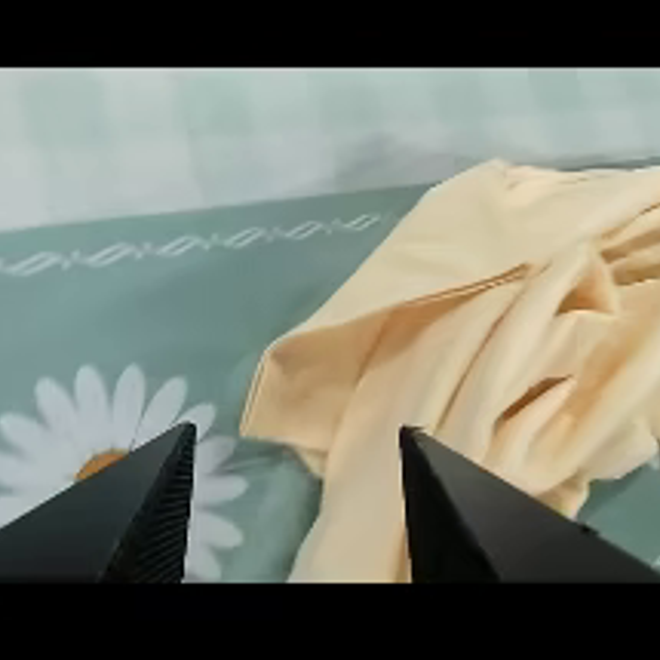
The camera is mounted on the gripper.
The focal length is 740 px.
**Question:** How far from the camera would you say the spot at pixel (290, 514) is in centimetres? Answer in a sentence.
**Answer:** It's about 35.6cm away.

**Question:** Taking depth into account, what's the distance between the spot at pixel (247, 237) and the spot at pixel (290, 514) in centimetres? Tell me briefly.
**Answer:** Just about 14.2cm.

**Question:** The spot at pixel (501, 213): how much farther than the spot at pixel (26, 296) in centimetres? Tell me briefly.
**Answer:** About 7.4cm.

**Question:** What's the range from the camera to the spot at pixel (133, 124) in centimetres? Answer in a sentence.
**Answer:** The depth is 37.6cm.

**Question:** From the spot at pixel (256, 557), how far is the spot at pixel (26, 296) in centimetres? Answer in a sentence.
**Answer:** I'd say 16.1cm.

